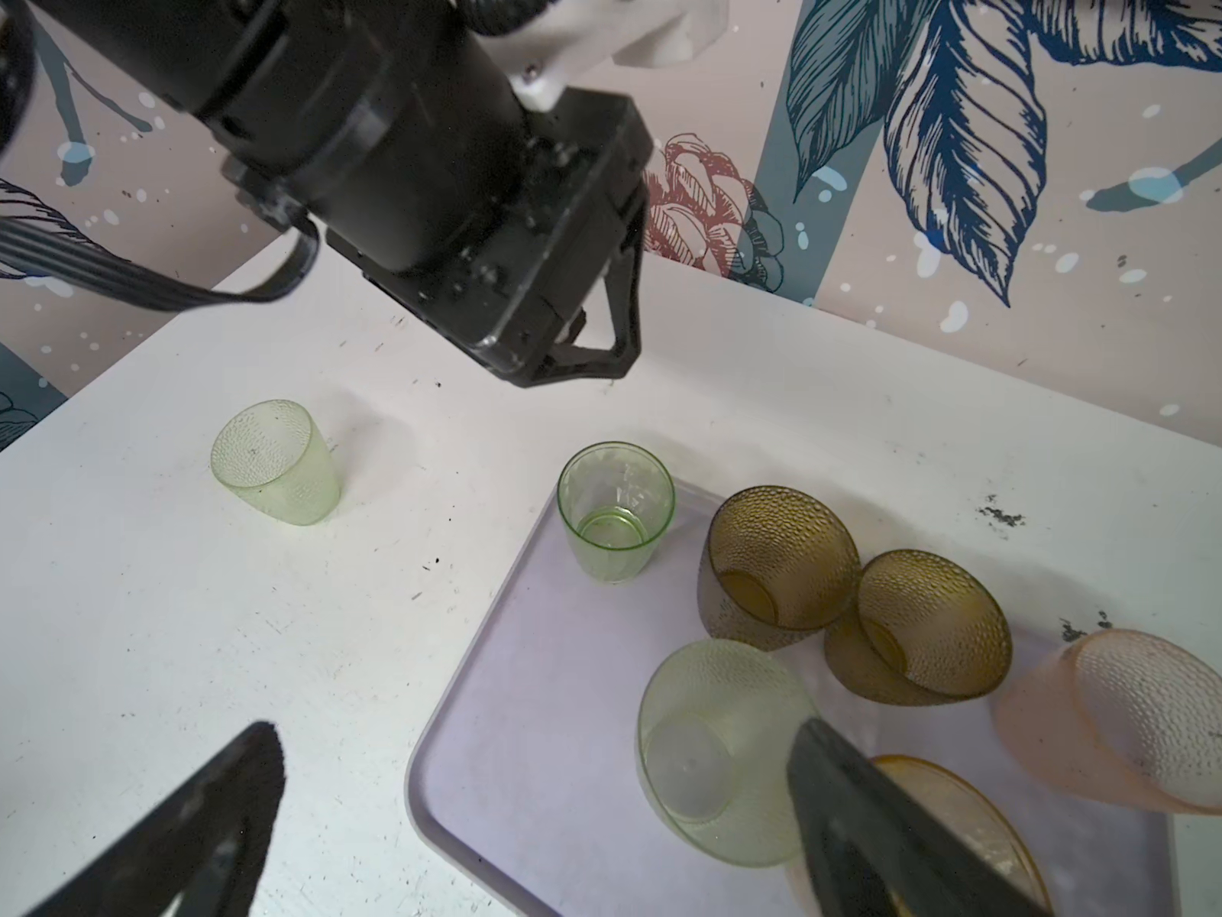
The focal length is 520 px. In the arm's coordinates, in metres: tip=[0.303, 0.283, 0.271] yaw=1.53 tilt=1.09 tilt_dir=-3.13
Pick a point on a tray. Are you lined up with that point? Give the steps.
Tray: pixel (527, 804)
Spot straight below the gripper: (573, 814)
Error right in the picture ≈ -0.027 m
Error up in the picture ≈ 0.005 m
Picture right, in the arm's axes = (cos(yaw), sin(yaw)) = (cos(1.53), sin(1.53)) = (0.041, 0.999)
Picture up, in the arm's axes = (-sin(yaw), cos(yaw)) = (-0.999, 0.041)
Move = error right × picture right + error up × picture up = -0.027 × (0.041, 0.999) + 0.005 × (-0.999, 0.041) = (-0.006, -0.027) m
Target = tip + move = (0.303, 0.283) + (-0.006, -0.027) = (0.297, 0.256) m
Distance to move = √((-0.006)² + (-0.027)²) = 0.028 m
Lined up (within 0.02 m)? 0.028 ≥ 0.02, so no
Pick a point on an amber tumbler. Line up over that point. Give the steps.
Amber tumbler: pixel (781, 562)
Spot straight below the gripper: (573, 814)
Error right in the picture ≈ 0.140 m
Error up in the picture ≈ 0.124 m
Picture right, in the arm's axes = (cos(yaw), sin(yaw)) = (cos(1.53), sin(1.53)) = (0.041, 0.999)
Picture up, in the arm's axes = (-sin(yaw), cos(yaw)) = (-0.999, 0.041)
Move = error right × picture right + error up × picture up = 0.140 × (0.041, 0.999) + 0.124 × (-0.999, 0.041) = (-0.118, 0.145) m
Target = tip + move = (0.303, 0.283) + (-0.118, 0.145) = (0.185, 0.428) m
Distance to move = √((-0.118)² + 0.145²) = 0.187 m
Lined up already (within 0.02 m)? 0.187 ≥ 0.02, so no
